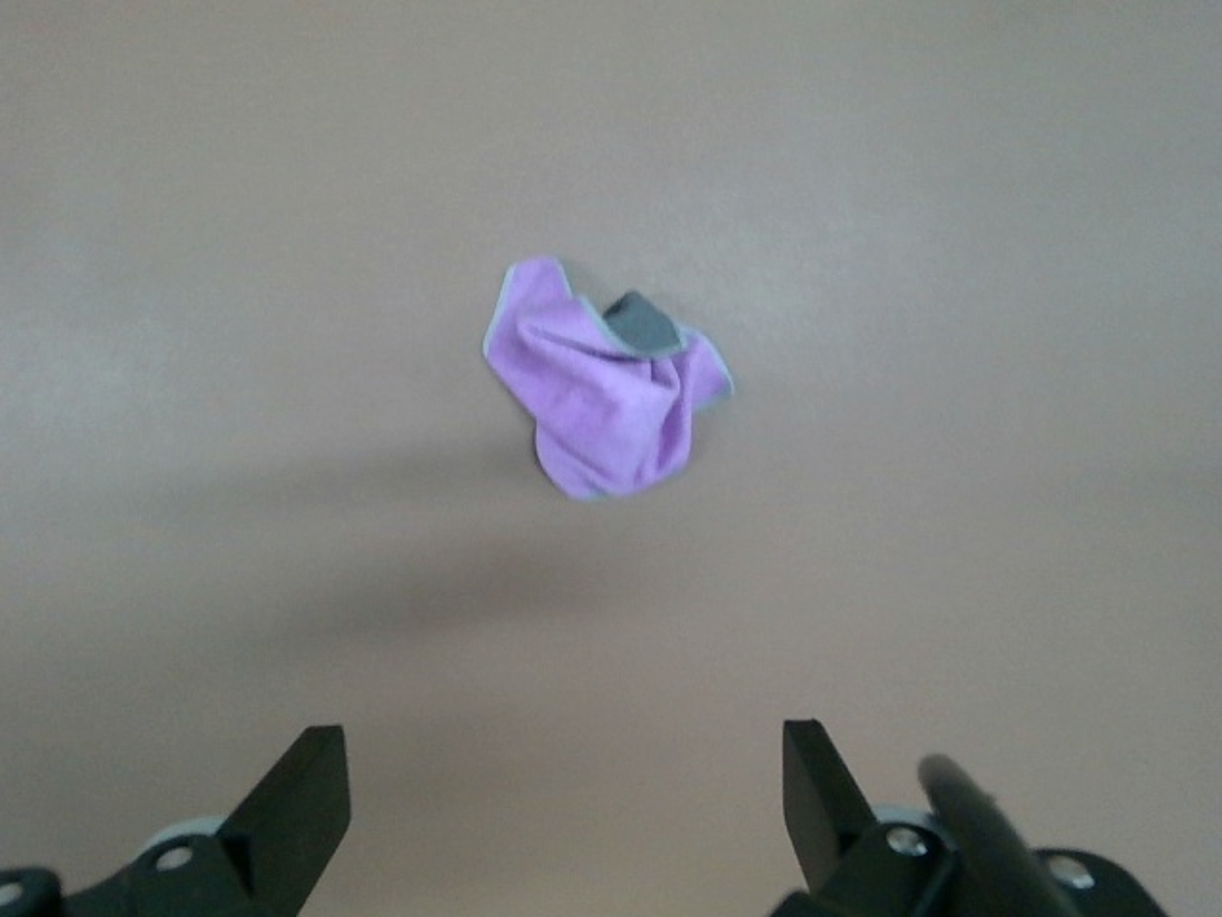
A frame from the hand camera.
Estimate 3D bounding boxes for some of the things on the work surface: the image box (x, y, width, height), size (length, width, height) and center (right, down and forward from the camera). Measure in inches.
1. purple cloth: [483, 258, 250, 243]; [6.7, 5.4, 2.4]; [-0.6, -1.8, 19.6] in

